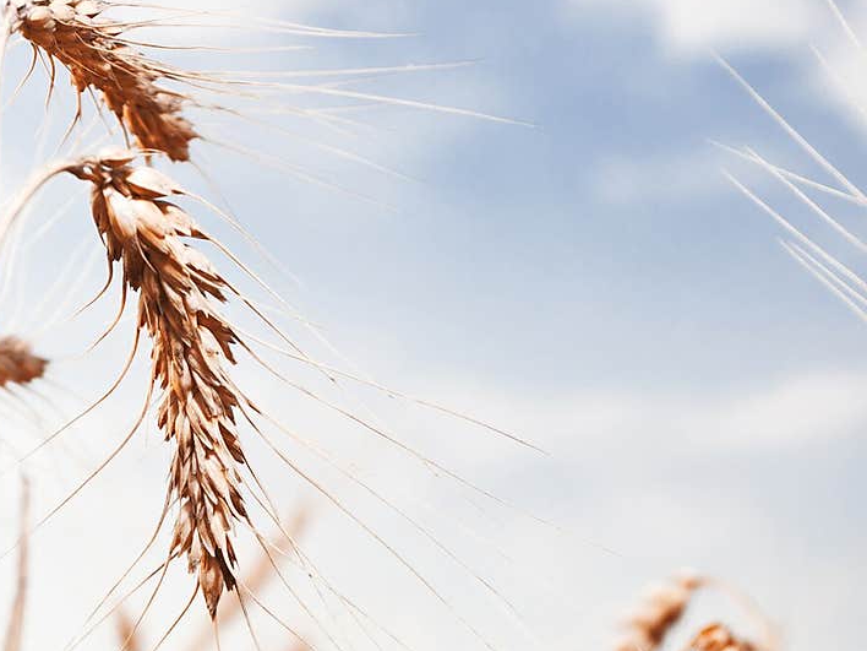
Question: How far back from the lens is the dry wheat husk at pixel 180,361? No need to be exact.
Answer: ~14 in

Question: What's the straight distance from the spot at 156,95 over to the dry wheat husk at pixel 180,361? No need to be exact.
Answer: ~3 in

Question: What is the depth value of the spot at 190,348? No need to be exact.
Answer: ~14 in

Question: Where along the depth axis is the spot at 108,180, counting from the camera? No need to be exact.
Answer: ~14 in

Question: What's the camera's distance to the spot at 172,299? No need to be exact.
Answer: ~14 in

Question: How far away does the spot at 156,95 sit from the point where this was shot? No need to be exact.
Answer: ~15 in

